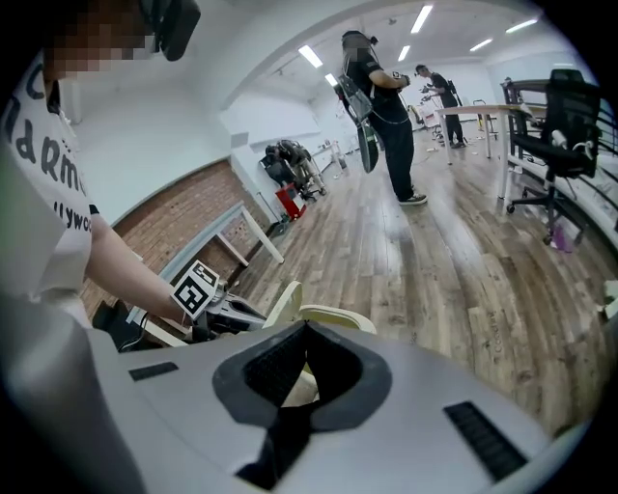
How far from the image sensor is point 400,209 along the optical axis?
1247 mm

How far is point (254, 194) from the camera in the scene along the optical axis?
2219 millimetres

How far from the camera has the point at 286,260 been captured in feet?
5.183

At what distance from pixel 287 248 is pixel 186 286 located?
157.7 centimetres

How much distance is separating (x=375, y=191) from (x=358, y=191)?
0.309 metres

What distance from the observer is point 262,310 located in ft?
3.808

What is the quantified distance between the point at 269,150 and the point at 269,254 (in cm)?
168.9

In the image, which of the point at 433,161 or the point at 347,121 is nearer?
the point at 433,161

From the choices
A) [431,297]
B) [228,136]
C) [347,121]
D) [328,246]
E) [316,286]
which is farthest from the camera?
[347,121]

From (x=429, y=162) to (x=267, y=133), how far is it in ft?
10.030

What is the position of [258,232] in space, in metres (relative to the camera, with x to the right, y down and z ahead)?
(-0.479, -0.161, 1.353)

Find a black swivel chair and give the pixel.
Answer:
[569, 106]

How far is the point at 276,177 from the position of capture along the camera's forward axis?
2.385m

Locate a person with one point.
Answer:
[386, 117]

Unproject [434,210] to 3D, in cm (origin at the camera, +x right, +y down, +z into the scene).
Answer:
(107.9, -32.6, 100.1)

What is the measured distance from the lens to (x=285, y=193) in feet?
7.020

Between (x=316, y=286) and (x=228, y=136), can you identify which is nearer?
(x=316, y=286)

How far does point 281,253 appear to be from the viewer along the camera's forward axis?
5.753 feet

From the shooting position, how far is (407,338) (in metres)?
0.534
